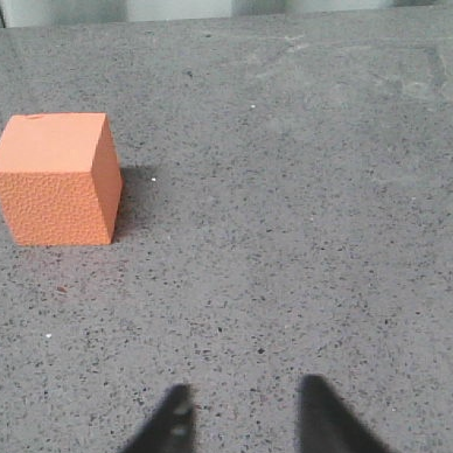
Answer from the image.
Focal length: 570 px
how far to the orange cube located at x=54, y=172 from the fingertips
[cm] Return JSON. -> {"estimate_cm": 25.3}
